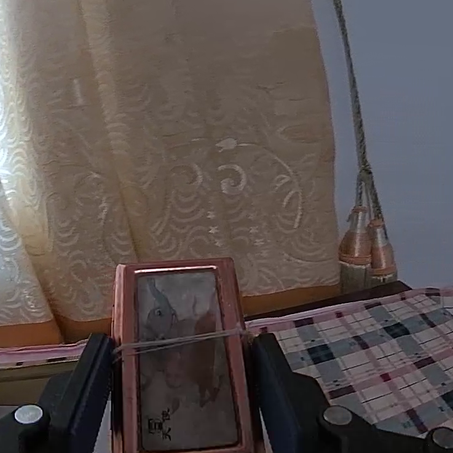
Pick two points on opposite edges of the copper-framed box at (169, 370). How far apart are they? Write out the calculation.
True span ≈ 4.0 cm
Edge pixels: (113, 374), (249, 366)
Apparent span = √((249 − 113)² + (374 − 366)²) = 136 px
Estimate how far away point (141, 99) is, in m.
0.308
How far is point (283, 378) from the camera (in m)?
0.089
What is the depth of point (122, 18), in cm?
28.1
